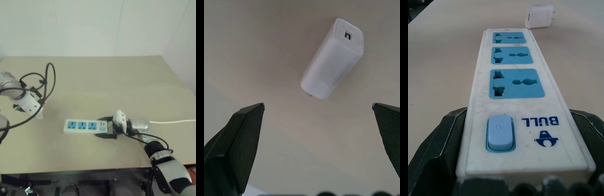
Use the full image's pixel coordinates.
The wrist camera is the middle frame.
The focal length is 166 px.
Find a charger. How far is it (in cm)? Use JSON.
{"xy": [332, 58], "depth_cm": 11.5}
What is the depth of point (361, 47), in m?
0.112
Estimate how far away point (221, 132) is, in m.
0.067
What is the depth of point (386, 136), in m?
0.089
